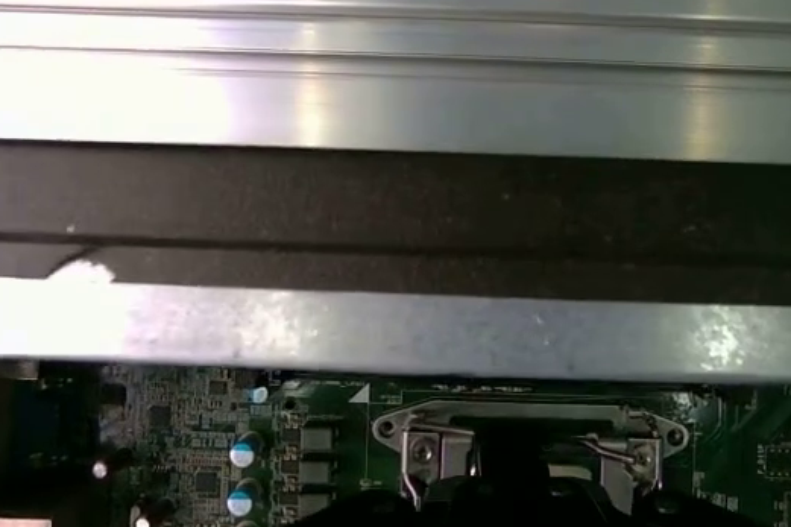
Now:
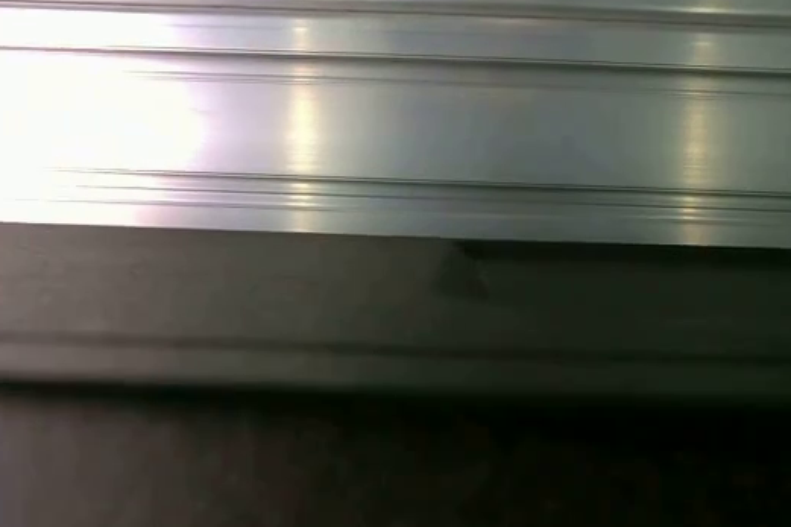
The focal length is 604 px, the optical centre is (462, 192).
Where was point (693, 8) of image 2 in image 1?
[696, 15]
